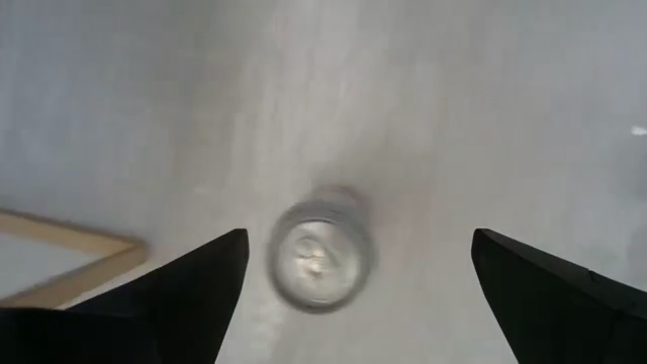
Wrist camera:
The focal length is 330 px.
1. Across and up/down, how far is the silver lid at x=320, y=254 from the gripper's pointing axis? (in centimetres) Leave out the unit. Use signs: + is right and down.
[-1.4, 4.7]
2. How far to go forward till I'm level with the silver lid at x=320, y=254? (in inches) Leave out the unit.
2.7
